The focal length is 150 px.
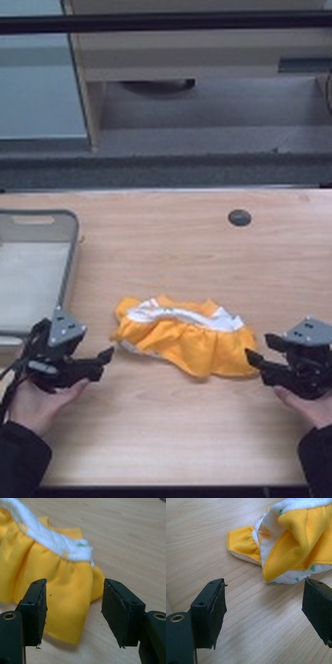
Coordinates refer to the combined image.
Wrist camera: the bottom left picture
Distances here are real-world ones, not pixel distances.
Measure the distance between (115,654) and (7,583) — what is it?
0.12 m

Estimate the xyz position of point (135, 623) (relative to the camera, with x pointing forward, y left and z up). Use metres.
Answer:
(0.075, -0.025, -0.020)

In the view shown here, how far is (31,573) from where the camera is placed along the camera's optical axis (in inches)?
5.49

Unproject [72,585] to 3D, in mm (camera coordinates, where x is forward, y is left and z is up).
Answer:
(144, 10, -4)

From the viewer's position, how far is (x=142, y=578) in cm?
19.3

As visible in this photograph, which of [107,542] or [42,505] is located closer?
[107,542]

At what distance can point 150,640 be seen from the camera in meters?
0.07

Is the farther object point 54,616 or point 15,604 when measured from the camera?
point 15,604

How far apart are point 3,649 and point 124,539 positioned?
8.99 inches

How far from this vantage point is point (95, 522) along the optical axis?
0.27m

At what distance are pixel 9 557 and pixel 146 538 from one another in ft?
0.66

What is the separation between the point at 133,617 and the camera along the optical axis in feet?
0.24

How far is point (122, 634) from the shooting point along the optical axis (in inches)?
3.07

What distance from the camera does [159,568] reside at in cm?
20.4

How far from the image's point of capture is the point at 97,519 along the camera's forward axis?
0.28m

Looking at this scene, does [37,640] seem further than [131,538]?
No

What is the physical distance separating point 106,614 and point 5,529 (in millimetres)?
157
